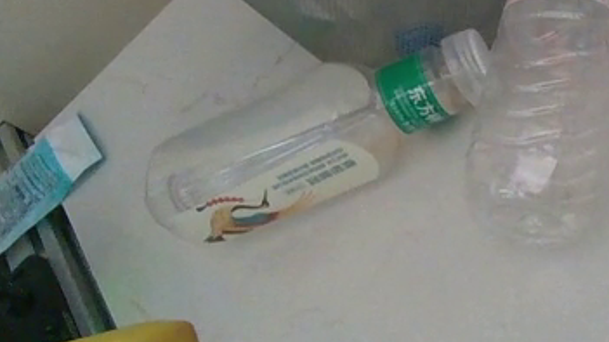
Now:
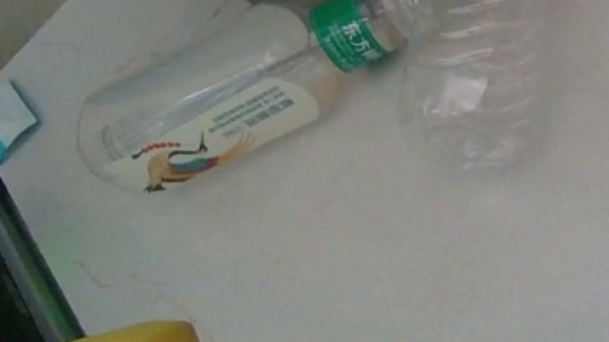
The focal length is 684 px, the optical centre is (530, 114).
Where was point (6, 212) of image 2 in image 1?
[68, 247]
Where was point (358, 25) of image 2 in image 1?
[423, 89]
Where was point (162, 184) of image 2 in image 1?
[222, 236]
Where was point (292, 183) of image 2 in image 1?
[349, 241]
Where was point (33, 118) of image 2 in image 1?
[99, 154]
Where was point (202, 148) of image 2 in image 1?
[264, 203]
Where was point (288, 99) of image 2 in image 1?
[351, 160]
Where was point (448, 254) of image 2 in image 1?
[506, 330]
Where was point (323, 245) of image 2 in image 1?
[378, 309]
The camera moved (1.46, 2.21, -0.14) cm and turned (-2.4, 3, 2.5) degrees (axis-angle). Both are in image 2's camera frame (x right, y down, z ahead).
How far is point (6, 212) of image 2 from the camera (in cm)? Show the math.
In image 1: (68, 247)
Lens distortion: too large to triangulate
Estimated depth ~ 48.9 cm
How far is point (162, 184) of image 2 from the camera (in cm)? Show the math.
In image 1: (222, 236)
Lens distortion: small
Corrected for the turn = (222, 236) rotated by (2.4, -3, -2.5) degrees = (185, 224)
Parallax in y = 224 - 184 = 40 px
Pixels from centre = 224 - 114 = 110 px
Depth = (focal length * move down - pixels from centre * move ahead) / parallax = (684 * 2.21 - 110 * (-0.14)) / 40 = (1511.64 - (-15.4)) / 40 = 1527.04 / 40 = 38.2 cm
